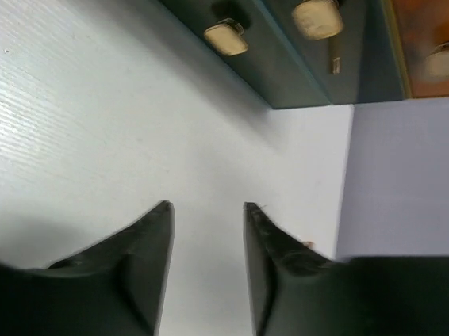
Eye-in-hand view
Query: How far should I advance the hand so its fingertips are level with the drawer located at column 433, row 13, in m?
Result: 0.137 m.
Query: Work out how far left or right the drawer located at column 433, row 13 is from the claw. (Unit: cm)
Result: 15.0 cm to the right.
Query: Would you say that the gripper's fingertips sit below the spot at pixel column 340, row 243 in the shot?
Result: No.
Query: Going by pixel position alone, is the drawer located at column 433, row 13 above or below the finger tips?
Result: Above.
